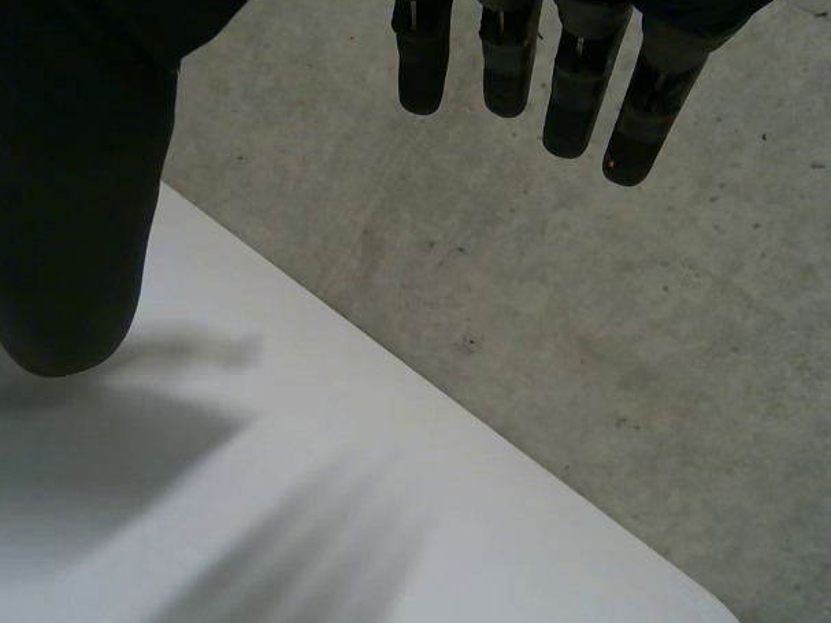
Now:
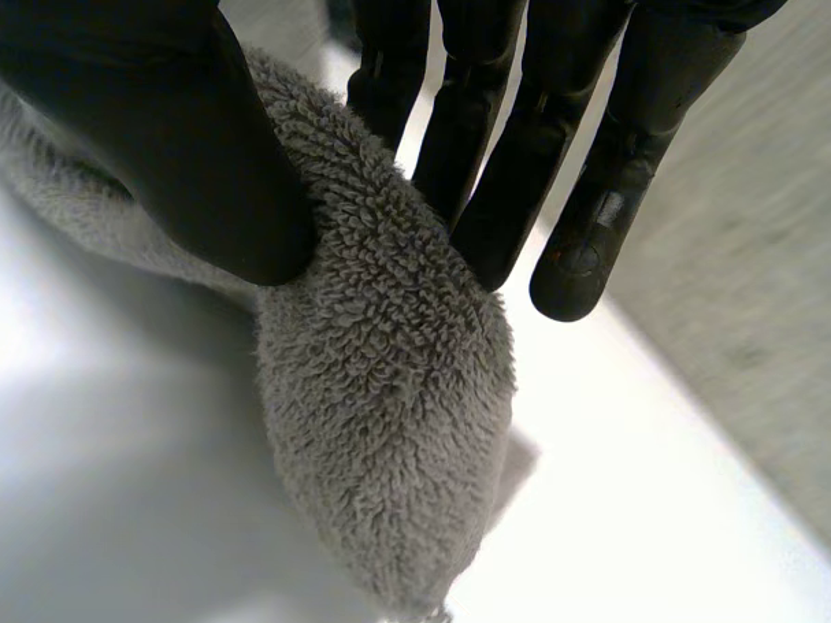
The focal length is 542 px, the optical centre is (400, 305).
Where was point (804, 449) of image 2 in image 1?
[523, 405]
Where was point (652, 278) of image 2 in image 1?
[387, 302]
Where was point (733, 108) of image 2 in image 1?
[404, 158]
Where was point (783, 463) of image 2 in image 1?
[514, 420]
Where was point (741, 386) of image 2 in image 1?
[471, 370]
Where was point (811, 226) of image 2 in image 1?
[478, 237]
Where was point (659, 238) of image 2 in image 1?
[383, 269]
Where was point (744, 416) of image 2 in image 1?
[480, 393]
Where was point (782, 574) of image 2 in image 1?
[505, 507]
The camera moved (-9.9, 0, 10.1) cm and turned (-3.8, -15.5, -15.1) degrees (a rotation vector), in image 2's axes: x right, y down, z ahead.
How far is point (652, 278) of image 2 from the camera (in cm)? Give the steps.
Same point in image 1: (387, 302)
Lens distortion: small
With the camera's turn undone = (387, 302) rotated by (3.8, 15.5, 15.1) degrees = (541, 282)
Disparity in x = 541 − 652 = -111 px
Pixels from centre = 541 − 400 = 141 px
Depth = (focal length × move right − pixels from centre × move ahead) / disparity = (542 × (-9.9) − 141 × 10.1) / (-111) = (-5365.8 − 1424.1) / (-111) = -6789.9 / (-111) = 61.2 cm
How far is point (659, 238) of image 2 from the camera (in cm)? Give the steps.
Same point in image 1: (383, 269)
Lens distortion: small
With the camera's turn undone = (383, 269) rotated by (3.8, 15.5, 15.1) degrees = (546, 248)
Disparity in x = 546 − 659 = -113 px
Pixels from centre = 546 − 400 = 146 px
Depth = (focal length × move right − pixels from centre × move ahead) / disparity = (542 × (-9.9) − 146 × 10.1) / (-113) = (-5365.8 − 1474.6) / (-113) = -6840.4 / (-113) = 60.5 cm
